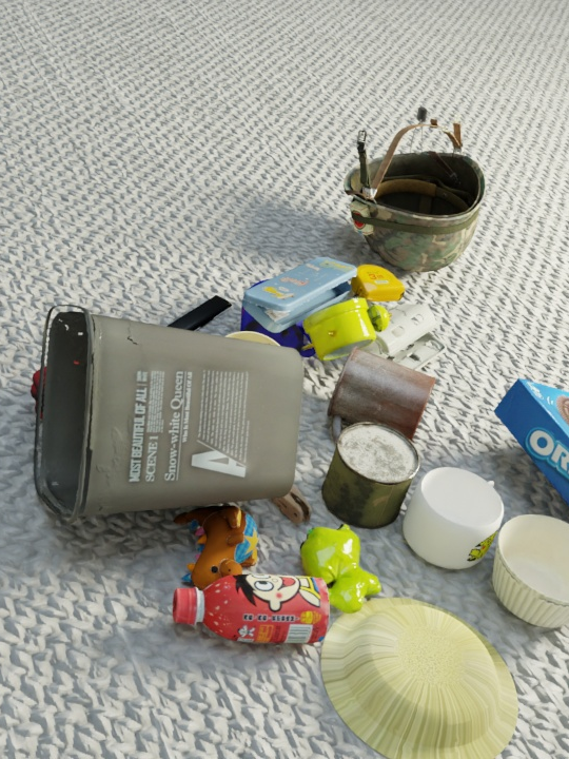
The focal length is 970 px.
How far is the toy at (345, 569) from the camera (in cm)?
95.5
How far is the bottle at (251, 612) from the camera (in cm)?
87.9
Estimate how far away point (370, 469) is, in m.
1.00
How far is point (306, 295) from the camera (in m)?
1.18
